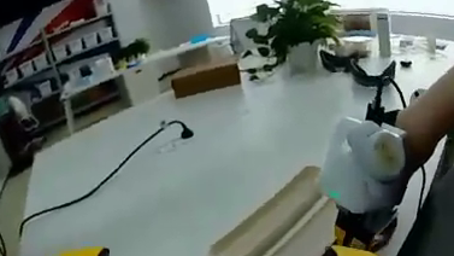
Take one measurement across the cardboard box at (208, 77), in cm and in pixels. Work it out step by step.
Actual span ≈ 30.5 cm
Endpoints: (171, 86), (239, 70)
Span in the image = √((239 - 171)² + (86 - 70)²) = 70 px
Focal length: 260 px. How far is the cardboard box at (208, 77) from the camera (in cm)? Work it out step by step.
Depth = focal length · actual span / span in the image = 260 · 30.5 / 70 = 113.3 cm
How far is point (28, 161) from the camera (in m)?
3.359
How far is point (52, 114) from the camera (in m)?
4.689
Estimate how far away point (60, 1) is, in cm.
432.6
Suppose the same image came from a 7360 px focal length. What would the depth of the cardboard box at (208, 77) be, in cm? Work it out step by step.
Depth = focal length · actual span / span in the image = 7360 · 30.5 / 70 = 3206.9 cm
